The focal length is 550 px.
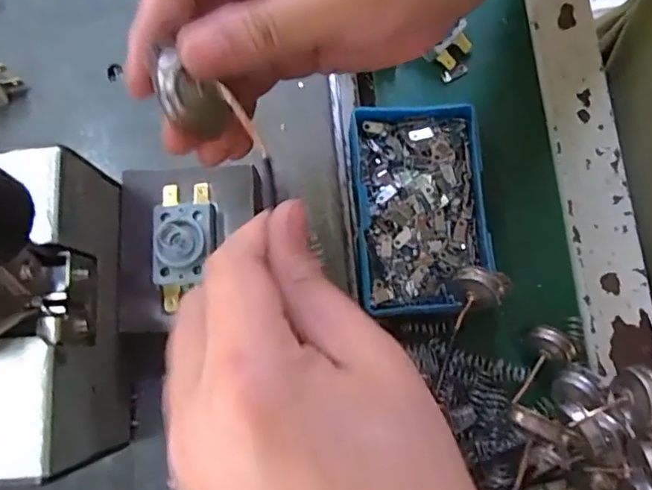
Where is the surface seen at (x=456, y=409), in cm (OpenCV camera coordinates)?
(6.8, 8.6, 28.8)

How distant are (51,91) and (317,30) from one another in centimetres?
19.8

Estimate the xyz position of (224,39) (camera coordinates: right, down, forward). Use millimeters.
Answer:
(-33, -67, 179)

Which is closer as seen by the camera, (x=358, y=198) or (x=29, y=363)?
(x=29, y=363)

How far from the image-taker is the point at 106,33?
0.313 meters

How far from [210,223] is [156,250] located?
0.027 metres

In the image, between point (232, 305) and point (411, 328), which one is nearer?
point (232, 305)

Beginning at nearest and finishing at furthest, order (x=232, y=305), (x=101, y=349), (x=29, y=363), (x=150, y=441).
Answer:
(x=232, y=305), (x=29, y=363), (x=101, y=349), (x=150, y=441)

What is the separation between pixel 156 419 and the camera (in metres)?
0.279

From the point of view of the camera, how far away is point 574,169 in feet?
1.054

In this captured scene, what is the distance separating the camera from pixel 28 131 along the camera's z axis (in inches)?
11.97

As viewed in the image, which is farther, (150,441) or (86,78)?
(86,78)

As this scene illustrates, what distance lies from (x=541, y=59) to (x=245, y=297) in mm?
269

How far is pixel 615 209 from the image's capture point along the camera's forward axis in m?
0.316

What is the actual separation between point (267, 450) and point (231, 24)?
0.132m

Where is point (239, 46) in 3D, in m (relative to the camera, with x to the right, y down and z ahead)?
(-0.029, -0.065, 0.181)

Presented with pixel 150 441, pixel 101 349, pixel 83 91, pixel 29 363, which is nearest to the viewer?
pixel 29 363

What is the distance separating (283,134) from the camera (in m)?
0.298

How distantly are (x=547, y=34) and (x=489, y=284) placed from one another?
0.568 feet

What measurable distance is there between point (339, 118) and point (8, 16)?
0.655 ft

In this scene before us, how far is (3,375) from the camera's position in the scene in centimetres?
20.4

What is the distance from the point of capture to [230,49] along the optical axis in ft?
0.592

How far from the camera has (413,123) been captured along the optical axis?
31.7 centimetres
